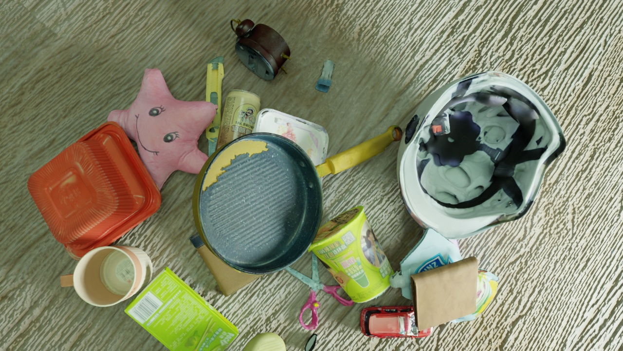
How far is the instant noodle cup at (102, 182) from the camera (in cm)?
67.7
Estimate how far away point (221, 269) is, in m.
0.706
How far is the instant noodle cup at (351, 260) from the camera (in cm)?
70.5
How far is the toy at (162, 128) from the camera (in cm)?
71.4
